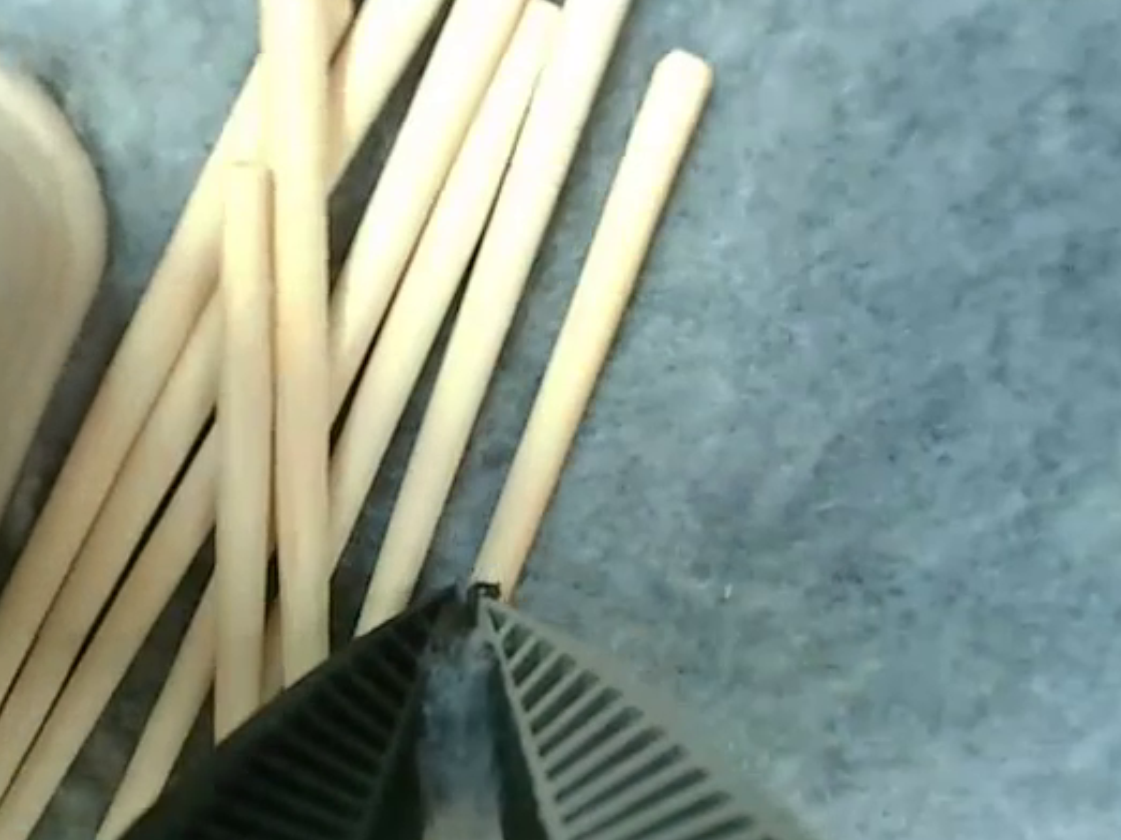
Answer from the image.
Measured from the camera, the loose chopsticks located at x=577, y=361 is 0.113 m away.
